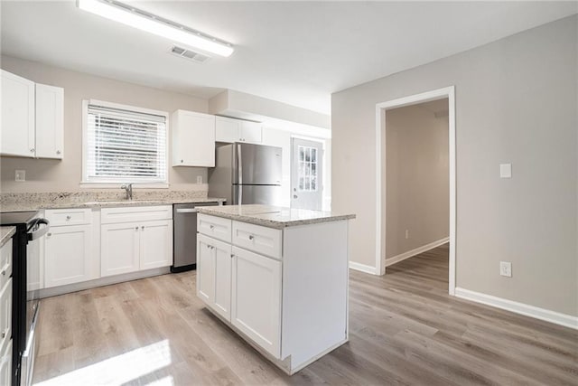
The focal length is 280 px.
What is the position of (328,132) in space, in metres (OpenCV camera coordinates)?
(0.76, -1.17, 5.49)

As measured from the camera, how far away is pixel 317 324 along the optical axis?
176cm

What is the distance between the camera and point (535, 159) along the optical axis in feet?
7.59

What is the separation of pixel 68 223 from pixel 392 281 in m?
3.43

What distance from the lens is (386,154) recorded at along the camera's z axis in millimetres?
3779

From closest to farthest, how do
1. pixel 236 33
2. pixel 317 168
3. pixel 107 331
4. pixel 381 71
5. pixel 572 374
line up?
pixel 572 374 → pixel 107 331 → pixel 236 33 → pixel 381 71 → pixel 317 168

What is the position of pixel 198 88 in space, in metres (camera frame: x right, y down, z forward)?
(-1.23, -1.42, 3.86)

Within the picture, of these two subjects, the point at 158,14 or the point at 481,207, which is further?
the point at 481,207

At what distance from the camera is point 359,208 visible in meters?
3.61

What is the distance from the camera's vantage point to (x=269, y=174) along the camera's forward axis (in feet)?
14.1

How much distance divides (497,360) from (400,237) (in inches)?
95.6

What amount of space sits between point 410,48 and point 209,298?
286cm

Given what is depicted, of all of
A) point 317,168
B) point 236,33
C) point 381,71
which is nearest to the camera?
point 236,33

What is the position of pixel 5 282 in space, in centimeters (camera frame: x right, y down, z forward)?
(-118, 37, 118)

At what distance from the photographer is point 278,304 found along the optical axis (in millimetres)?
1566

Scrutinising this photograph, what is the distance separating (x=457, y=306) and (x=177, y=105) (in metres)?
4.14

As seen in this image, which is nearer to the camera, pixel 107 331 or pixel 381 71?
pixel 107 331

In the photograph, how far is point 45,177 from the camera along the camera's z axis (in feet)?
10.1

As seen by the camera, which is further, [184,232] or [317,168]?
[317,168]

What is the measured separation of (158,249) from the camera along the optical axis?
337cm

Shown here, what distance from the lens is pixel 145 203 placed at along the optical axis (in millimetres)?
3260

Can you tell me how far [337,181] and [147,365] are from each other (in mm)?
2890

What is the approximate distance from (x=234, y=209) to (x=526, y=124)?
2502 mm
